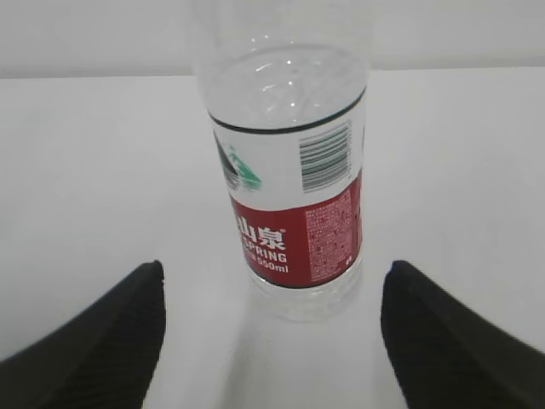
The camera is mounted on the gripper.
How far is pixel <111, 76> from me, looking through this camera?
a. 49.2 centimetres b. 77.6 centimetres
a. 49.2 centimetres
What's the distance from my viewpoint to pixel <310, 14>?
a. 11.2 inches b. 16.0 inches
b. 16.0 inches
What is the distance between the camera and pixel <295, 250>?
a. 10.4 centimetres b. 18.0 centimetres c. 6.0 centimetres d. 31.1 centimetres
b. 18.0 centimetres
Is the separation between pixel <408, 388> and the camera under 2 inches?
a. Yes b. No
b. No
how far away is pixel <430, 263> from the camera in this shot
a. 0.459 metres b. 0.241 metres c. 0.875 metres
b. 0.241 metres
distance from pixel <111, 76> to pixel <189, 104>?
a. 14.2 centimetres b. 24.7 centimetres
a. 14.2 centimetres
